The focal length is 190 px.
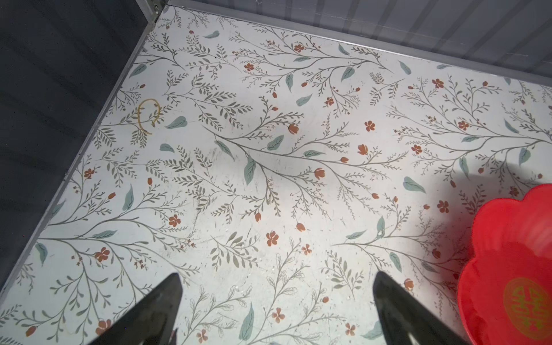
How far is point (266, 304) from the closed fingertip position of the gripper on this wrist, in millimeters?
162

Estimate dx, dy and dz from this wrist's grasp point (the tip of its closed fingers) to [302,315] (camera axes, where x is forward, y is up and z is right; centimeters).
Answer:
(13.0, -10.3, 3.1)

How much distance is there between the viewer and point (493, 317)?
0.737ft

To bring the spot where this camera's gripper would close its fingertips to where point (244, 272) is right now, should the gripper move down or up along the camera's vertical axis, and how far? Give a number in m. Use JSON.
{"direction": "down", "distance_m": 0.062}

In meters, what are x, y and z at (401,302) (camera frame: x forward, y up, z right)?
(0.074, -0.046, 0.048)

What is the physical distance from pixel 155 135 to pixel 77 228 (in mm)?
145

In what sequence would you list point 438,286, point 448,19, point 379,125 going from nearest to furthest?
1. point 438,286
2. point 379,125
3. point 448,19

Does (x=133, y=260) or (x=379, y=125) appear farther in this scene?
(x=379, y=125)

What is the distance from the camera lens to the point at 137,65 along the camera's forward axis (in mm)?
316

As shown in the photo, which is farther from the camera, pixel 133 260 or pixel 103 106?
pixel 103 106

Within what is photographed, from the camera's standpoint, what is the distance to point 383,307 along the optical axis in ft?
0.280

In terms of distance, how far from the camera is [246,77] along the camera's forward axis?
31.6 cm

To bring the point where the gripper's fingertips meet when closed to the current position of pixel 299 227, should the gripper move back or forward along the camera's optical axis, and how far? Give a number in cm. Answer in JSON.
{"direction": "forward", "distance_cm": 15.8}

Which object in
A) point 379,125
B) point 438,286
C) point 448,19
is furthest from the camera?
point 448,19

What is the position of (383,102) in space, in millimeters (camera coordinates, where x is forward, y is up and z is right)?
(308, 104, 171)

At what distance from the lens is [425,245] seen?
0.248 m

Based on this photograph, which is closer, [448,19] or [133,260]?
[133,260]

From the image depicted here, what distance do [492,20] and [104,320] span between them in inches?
26.00

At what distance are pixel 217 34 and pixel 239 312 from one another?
1.311ft

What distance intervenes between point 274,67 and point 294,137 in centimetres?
12.2

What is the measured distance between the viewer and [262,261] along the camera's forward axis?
240 mm

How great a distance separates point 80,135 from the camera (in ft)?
1.039

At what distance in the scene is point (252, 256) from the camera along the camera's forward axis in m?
0.241

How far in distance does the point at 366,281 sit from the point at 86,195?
0.374 m

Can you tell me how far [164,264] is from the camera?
23.7cm

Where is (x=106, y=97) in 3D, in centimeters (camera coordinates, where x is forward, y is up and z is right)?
(34.4, 12.5, -30.2)

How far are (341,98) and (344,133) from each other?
0.189 ft
